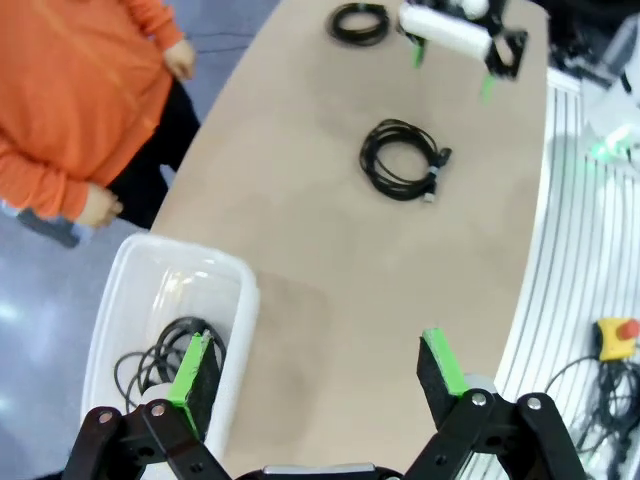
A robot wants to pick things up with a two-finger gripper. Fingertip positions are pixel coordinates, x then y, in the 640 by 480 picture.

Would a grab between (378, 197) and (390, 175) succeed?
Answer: Yes

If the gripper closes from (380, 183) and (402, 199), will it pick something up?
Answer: No

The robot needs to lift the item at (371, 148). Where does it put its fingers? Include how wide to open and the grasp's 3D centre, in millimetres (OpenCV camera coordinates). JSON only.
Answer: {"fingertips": [[354, 155], [383, 159]], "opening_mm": 47, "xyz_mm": [78, -140, 556]}

